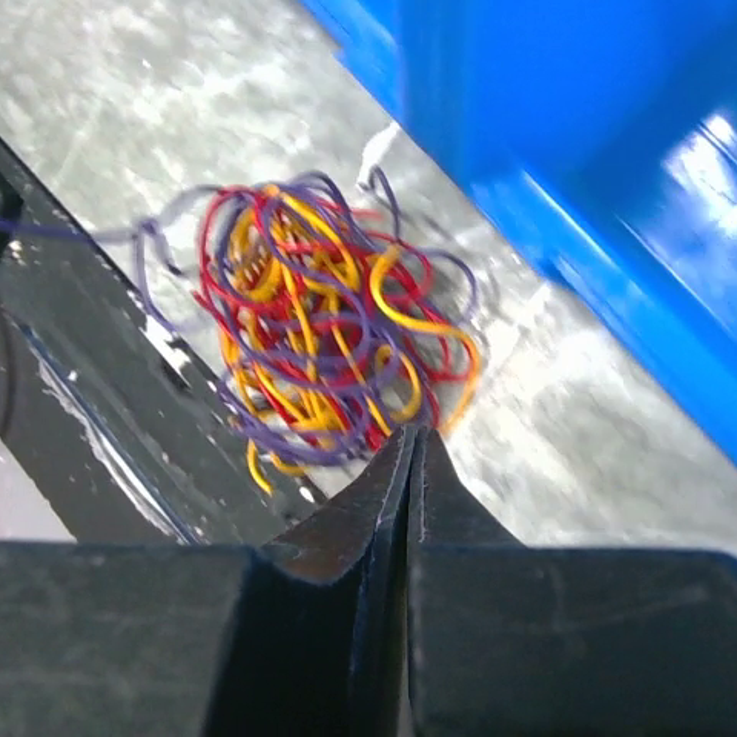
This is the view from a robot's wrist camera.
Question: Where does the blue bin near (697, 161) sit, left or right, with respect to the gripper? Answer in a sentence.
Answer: Relative to the gripper, the blue bin near (697, 161) is on the right.

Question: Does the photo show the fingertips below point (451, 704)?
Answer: No.

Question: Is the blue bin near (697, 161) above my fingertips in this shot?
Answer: Yes.

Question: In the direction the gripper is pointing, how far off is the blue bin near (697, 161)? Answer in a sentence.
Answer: The forward distance from the fingertips along the approach axis to the blue bin near (697, 161) is 7.4 cm.

